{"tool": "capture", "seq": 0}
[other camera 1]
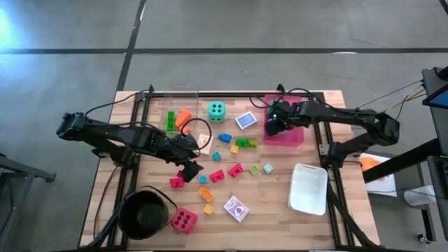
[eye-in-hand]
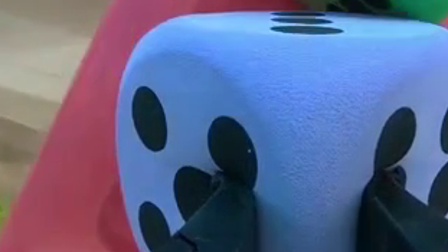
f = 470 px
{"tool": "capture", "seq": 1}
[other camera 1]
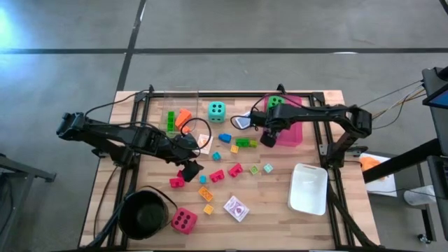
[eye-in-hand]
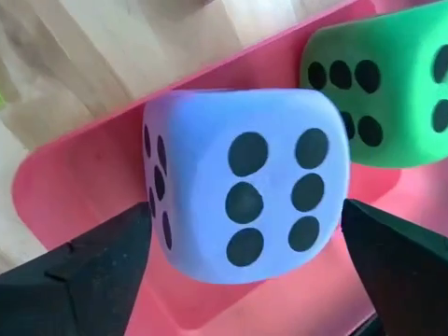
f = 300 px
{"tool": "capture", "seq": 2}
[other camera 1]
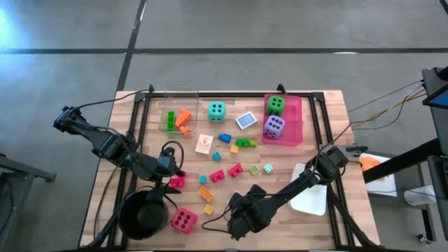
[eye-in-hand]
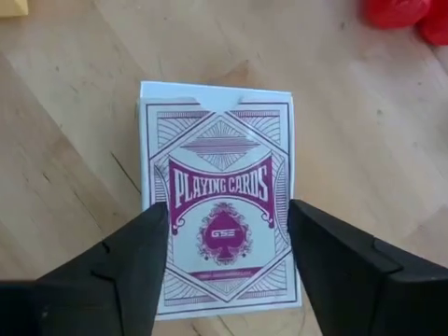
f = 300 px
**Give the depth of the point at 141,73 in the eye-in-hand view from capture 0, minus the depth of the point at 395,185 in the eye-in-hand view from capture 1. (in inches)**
-6.6 inches

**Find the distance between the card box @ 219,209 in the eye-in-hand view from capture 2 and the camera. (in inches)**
5.0 inches

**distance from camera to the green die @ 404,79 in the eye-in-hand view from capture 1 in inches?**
5.3 inches

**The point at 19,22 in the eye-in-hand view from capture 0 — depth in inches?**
8.4 inches

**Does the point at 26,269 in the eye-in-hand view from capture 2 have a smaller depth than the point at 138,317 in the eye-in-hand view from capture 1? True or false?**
true

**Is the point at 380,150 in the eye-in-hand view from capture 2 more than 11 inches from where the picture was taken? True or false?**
false

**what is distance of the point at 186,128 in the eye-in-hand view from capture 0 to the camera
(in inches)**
4.0 inches

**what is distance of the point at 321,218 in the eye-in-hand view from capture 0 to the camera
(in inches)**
3.4 inches

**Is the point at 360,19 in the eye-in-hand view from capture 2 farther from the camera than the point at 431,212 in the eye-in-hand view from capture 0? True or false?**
true

